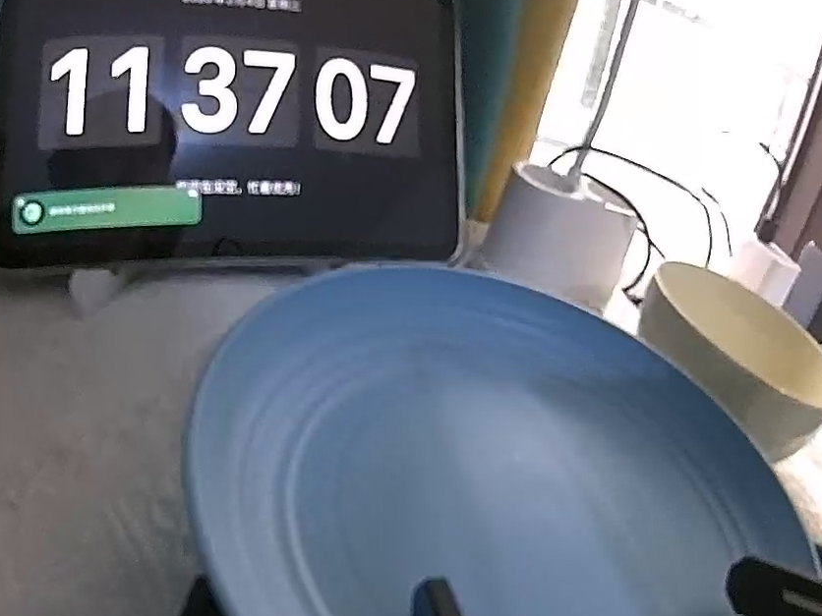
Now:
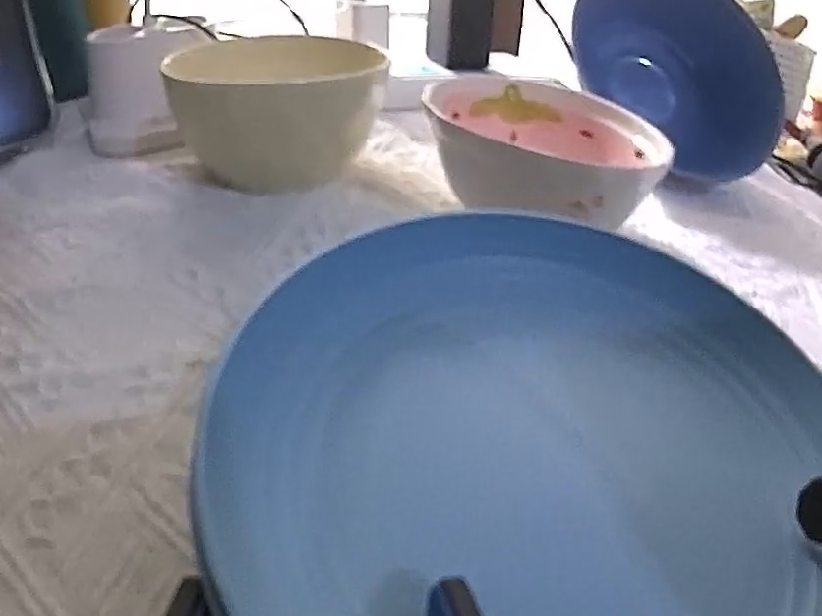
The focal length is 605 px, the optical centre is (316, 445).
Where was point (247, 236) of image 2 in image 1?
hidden
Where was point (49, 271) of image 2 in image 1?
hidden
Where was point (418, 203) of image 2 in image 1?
[813, 528]
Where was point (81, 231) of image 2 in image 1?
hidden
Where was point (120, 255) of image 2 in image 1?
hidden
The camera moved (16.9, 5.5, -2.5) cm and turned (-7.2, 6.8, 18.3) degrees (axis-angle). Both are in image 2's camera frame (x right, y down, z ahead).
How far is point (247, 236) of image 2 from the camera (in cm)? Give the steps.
Same point in image 1: hidden, so can't triangulate
Depth by eye ≈ 25.7 cm
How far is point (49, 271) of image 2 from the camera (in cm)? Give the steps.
Same point in image 1: hidden, so can't triangulate
Depth by eye ≈ 24.2 cm
